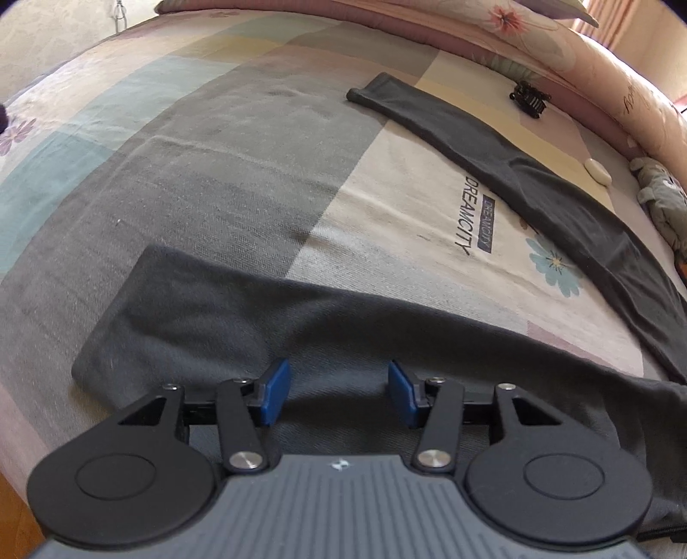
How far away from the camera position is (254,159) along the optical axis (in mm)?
250

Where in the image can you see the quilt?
[579, 56]

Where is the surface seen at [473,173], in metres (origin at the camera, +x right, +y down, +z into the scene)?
(0.134, -0.117, 0.289)

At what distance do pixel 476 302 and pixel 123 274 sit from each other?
9.70 inches

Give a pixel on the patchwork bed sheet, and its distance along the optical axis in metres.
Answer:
(223, 181), 0.233 metres

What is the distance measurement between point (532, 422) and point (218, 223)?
21.5 cm

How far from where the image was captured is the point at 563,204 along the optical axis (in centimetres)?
30.7

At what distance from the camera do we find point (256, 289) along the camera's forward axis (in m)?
0.19

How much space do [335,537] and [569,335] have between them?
0.26 metres

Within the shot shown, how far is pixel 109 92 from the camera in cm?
30.9

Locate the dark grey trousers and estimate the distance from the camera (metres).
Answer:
[266, 318], 0.180 metres

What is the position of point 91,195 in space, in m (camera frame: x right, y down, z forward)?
(-0.222, -0.084, 0.213)

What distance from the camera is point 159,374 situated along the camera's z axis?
0.499 ft

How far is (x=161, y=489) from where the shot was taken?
0.05 m

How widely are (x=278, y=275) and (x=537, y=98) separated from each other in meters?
0.56

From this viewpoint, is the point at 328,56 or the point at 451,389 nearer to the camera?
the point at 451,389

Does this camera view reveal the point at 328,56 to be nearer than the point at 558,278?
No

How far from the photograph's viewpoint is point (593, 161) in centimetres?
37.0

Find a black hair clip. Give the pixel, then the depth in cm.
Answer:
(530, 99), 42.1 cm

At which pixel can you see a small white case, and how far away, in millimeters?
(597, 170), 363 millimeters

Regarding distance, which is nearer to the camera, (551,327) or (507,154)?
(551,327)

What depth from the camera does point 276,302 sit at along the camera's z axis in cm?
18.4
